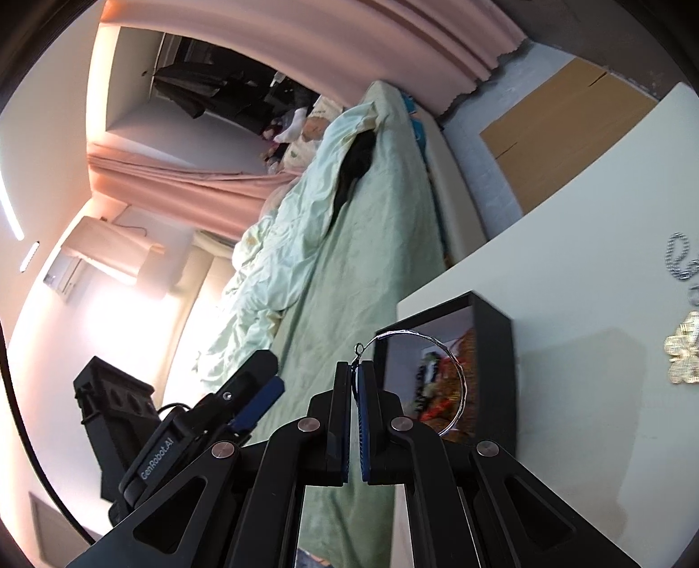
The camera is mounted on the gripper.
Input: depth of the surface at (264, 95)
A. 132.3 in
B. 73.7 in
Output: B.
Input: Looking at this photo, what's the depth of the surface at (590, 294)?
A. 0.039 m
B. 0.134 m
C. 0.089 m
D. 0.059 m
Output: B.
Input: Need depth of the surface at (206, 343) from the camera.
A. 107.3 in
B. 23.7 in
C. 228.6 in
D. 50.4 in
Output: D.
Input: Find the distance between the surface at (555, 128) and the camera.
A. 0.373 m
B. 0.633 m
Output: B.
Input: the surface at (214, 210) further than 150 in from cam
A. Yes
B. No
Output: B.
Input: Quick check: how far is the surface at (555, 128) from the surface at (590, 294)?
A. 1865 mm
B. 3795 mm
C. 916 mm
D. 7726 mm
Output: C.
